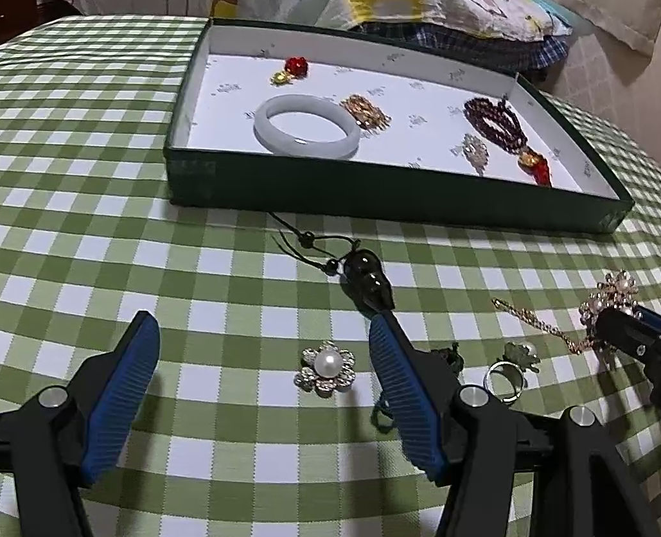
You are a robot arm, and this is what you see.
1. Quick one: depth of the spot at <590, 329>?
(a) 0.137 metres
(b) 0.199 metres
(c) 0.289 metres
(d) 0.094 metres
(b)
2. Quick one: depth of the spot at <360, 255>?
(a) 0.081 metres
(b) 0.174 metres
(b)
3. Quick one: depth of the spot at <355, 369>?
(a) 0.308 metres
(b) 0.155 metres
(b)
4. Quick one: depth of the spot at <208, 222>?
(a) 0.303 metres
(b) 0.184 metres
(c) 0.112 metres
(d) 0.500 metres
(b)
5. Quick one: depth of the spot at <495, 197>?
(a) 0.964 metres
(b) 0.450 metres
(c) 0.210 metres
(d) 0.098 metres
(c)
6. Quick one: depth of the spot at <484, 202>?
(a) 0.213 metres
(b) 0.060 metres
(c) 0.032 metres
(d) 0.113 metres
(a)
